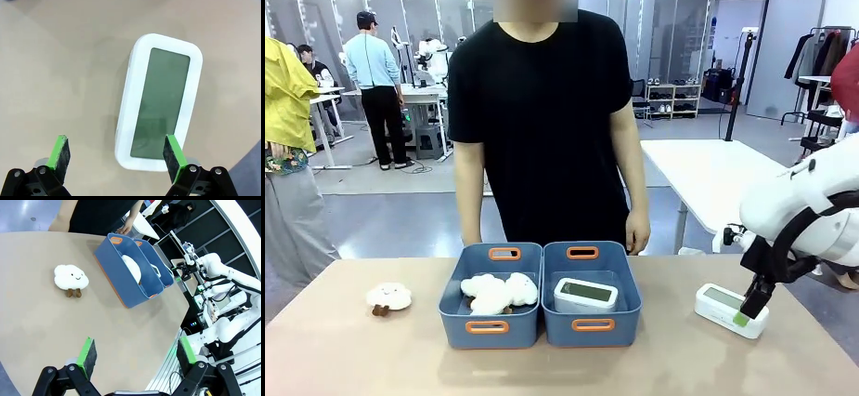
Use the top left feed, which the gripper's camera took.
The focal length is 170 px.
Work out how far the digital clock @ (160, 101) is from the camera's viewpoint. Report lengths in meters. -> ~0.161 meters.
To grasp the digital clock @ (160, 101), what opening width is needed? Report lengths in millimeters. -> ~71 millimeters.
